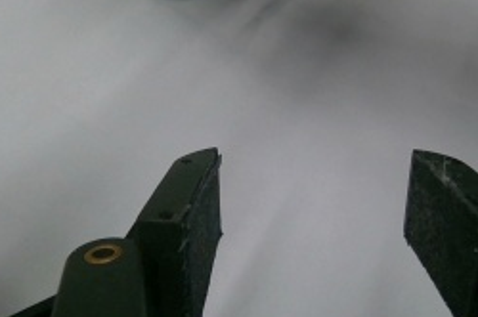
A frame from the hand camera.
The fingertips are 0.07 meters off the work surface.
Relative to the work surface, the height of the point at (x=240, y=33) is 0.00 meters.
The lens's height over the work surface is 0.17 meters.
